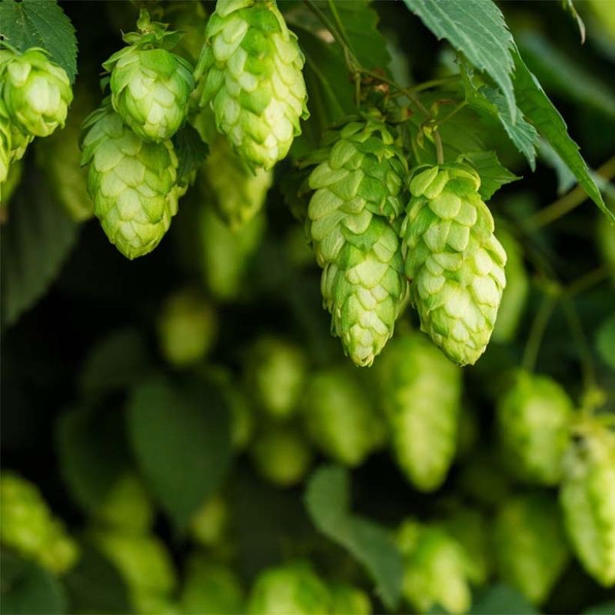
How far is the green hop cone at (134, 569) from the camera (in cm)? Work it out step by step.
Edge pixels: (121, 530), (167, 613)
True size ~ 3.1 cm
Size in the image = sqrt((167 - 121)**2 + (613 - 530)**2) = 95 px
Focal length ~ 2100 px
Depth = focal length * true size / size in the image = 2100 * 3.1 / 95 = 68.5 cm
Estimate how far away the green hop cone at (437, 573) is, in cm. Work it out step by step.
Edge pixels: (419, 522), (419, 613)
True size ~ 2.7 cm
Size in the image = 613 - 522 = 91 px
Depth = focal length * true size / size in the image = 2100 * 2.7 / 91 = 62.3 cm
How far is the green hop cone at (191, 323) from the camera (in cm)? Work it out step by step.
Edge pixels: (187, 289), (187, 366)
True size ~ 2.6 cm
Size in the image = 366 - 289 = 77 px
Depth = focal length * true size / size in the image = 2100 * 2.6 / 77 = 70.9 cm
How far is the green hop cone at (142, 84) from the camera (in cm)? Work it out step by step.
Edge pixels: (176, 33), (117, 114)
True size ~ 2.1 cm
Size in the image = sqrt((176 - 117)**2 + (114 - 33)**2) = 100 px
Depth = focal length * true size / size in the image = 2100 * 2.1 / 100 = 44.1 cm
